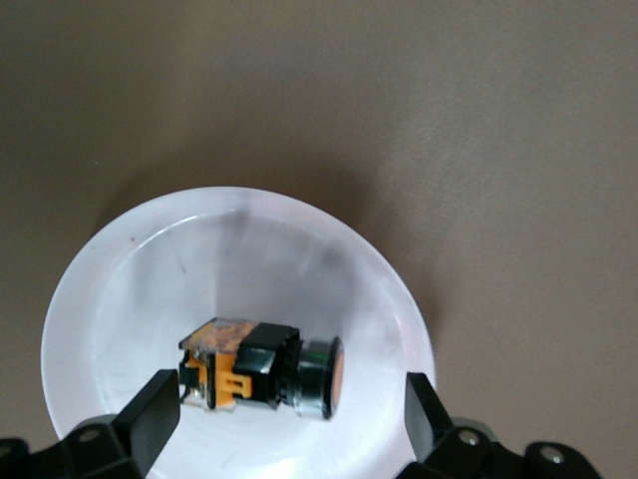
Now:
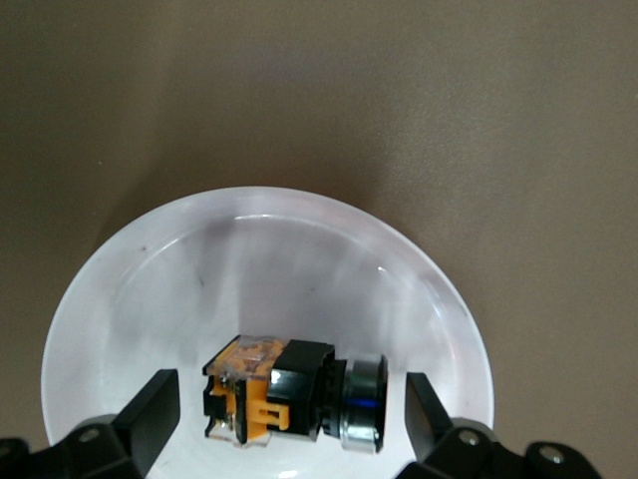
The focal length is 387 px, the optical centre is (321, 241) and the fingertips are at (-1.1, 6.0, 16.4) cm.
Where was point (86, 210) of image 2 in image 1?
[82, 203]
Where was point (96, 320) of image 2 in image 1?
[89, 302]
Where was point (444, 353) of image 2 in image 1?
[393, 339]
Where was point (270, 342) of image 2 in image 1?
[242, 324]
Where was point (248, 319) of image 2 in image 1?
[224, 304]
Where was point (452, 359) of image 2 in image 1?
[400, 344]
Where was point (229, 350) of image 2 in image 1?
[205, 330]
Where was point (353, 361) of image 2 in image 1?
[309, 341]
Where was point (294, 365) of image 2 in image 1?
[258, 343]
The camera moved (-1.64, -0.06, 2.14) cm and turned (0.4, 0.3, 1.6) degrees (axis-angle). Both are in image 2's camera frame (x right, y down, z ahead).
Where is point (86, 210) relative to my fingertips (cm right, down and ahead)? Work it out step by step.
In image 1: (82, 203)
Lens distortion: small
Without the rotation = (82, 203) rotated by (-0.4, -0.3, -1.6) degrees = (78, 212)
Shift in x = 78 - 86 = -8 px, too small to triangulate
Depth ≈ 16.5 cm
Right of the camera = (x - centre x) * depth / focal length = (86 - 321) * 16.5 / 387 = -10.0 cm
Down from the camera = (y - centre y) * depth / focal length = (210 - 241) * 16.5 / 387 = -1.3 cm
Offset = (right, down, depth) - fingertips = (-10.0, -1.3, 16.5) - (-1.1, 6.0, 16.4) = (-8.9, -7.3, 0.1) cm
Would the fingertips close on that exact spot? no
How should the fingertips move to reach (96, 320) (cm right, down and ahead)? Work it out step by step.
In image 1: (89, 302)
Lens distortion: small
Without the rotation = (89, 302) rotated by (-0.4, -0.3, -1.6) degrees = (88, 311)
Shift in y = 311 - 320 = -9 px, too small to triangulate
Depth ≈ 16.4 cm
Right of the camera ≈ -9.7 cm
Down from the camera ≈ 3.4 cm
Offset = (right, down, depth) - fingertips = (-9.7, 3.4, 16.4) - (-1.1, 6.0, 16.4) = (-8.6, -2.6, 0.0) cm
Would the fingertips close on that exact spot? no
